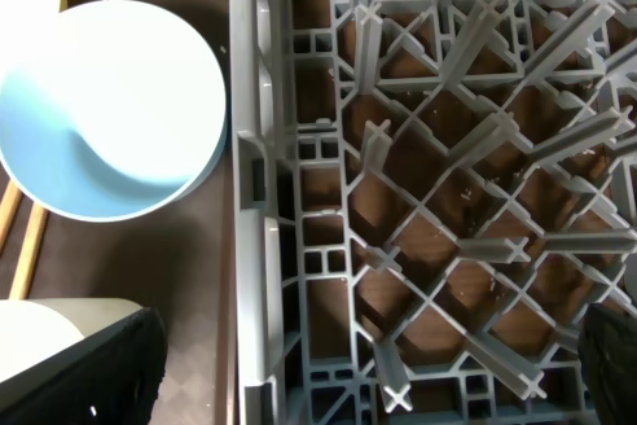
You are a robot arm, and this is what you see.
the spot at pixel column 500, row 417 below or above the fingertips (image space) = below
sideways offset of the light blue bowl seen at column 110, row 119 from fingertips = 0.16 metres left
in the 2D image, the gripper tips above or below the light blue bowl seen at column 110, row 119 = below
